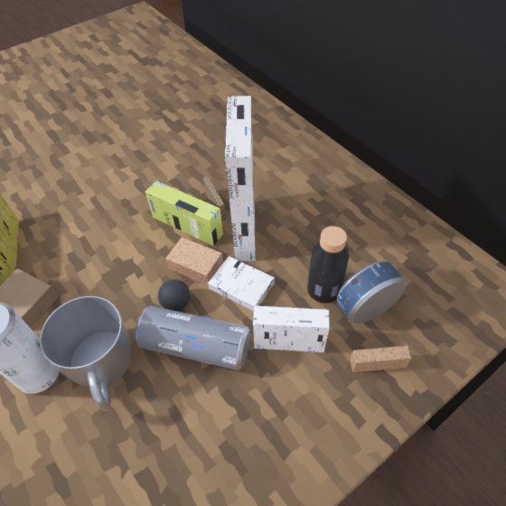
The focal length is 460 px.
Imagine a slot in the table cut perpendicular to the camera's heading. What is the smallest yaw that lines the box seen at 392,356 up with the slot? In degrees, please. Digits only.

5

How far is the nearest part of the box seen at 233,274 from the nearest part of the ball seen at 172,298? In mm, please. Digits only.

28

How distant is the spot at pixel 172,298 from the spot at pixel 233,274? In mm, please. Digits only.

94

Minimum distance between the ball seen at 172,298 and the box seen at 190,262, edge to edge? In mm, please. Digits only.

22

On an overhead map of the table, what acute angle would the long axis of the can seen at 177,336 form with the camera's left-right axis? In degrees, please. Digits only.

14

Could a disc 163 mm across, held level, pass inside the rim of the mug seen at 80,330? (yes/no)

no

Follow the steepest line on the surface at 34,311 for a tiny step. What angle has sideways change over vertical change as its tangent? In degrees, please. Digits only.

1

